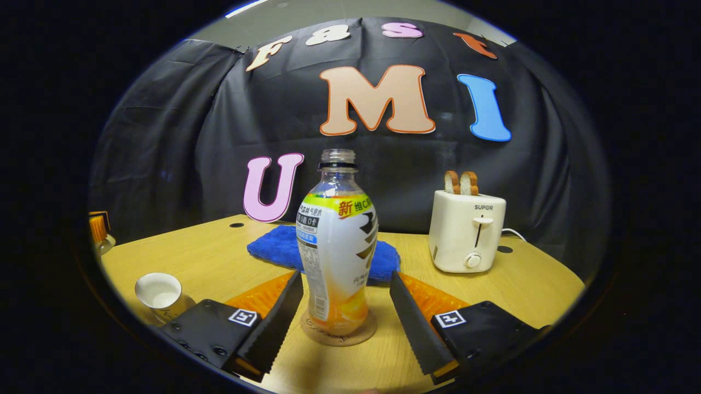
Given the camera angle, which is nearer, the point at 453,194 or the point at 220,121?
the point at 453,194

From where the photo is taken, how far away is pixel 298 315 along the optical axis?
16.3 cm

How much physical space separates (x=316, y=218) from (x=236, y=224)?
0.610 metres

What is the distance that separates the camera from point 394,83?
0.404 m

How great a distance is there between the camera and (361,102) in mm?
450

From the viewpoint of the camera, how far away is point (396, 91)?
40.8cm

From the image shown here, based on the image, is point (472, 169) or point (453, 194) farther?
point (472, 169)

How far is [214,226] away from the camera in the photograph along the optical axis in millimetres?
492

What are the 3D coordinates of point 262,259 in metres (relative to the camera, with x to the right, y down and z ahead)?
(-0.182, 0.133, 0.306)

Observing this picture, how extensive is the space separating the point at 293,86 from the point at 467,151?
2.167 feet

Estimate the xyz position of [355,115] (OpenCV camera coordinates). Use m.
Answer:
(0.012, -0.295, 0.467)

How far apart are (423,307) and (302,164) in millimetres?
568

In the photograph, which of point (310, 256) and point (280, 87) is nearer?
point (310, 256)

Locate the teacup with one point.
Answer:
[158,294]

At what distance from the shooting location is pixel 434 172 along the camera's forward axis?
42.8cm

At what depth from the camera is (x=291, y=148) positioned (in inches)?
22.21

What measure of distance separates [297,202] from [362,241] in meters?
0.527

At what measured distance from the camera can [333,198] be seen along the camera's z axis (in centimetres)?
10.4
